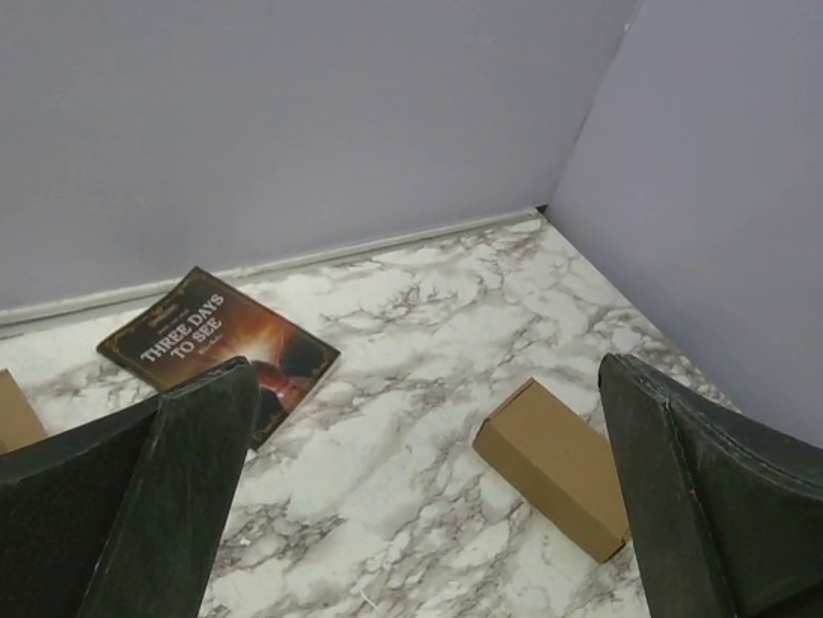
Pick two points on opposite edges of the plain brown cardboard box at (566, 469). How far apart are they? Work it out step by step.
Physical size ~ 10.4 cm
Edges: (534, 504), (599, 434)
Size in pixels = sqrt((599 - 534)**2 + (504 - 434)**2) = 96 px
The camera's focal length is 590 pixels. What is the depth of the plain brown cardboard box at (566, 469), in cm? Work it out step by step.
Distance from the camera = focal length * physical size / size in pixels = 590 * 10.4 / 96 = 63.9 cm
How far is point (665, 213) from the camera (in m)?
0.895
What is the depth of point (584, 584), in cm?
57.7
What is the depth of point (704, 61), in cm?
79.4
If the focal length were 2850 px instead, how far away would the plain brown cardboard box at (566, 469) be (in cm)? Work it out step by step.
Distance from the camera = focal length * physical size / size in pixels = 2850 * 10.4 / 96 = 308.8 cm
